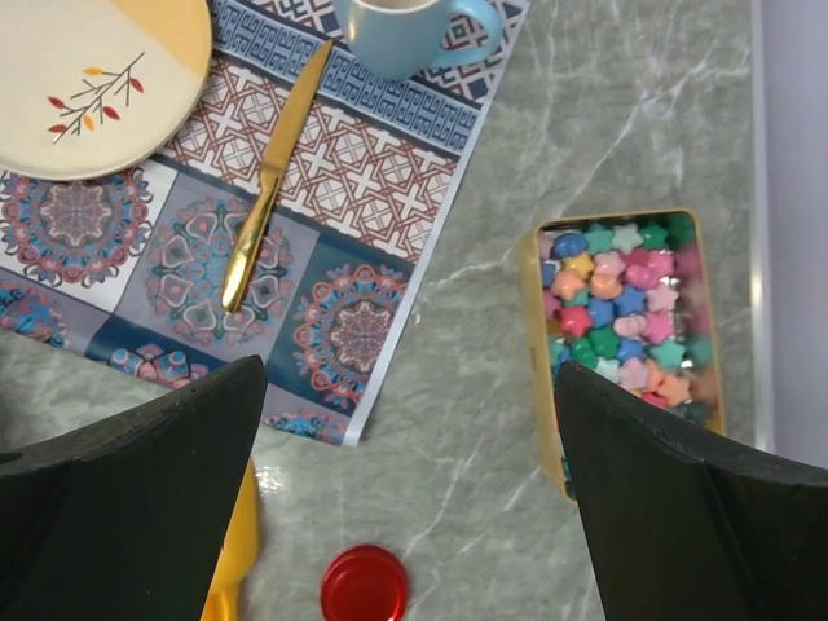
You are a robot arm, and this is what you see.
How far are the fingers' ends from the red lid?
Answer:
27.6 cm
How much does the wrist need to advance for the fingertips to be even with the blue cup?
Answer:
25.2 cm
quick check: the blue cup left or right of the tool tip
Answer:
left
